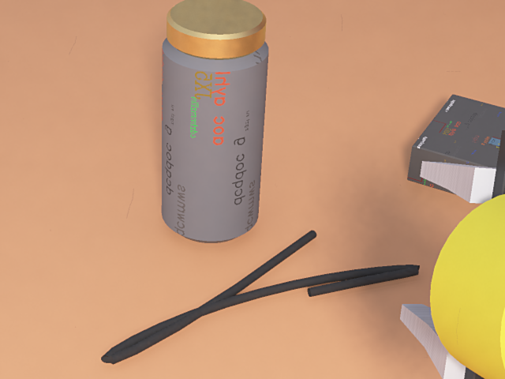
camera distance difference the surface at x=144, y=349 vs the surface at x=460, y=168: 196mm
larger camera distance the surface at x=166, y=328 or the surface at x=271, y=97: the surface at x=271, y=97
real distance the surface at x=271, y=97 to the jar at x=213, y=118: 218mm
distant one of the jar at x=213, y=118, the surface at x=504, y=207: the jar at x=213, y=118
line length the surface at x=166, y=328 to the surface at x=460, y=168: 251mm
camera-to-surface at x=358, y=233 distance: 671mm
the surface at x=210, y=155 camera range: 613mm
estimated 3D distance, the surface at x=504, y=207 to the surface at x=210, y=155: 291mm
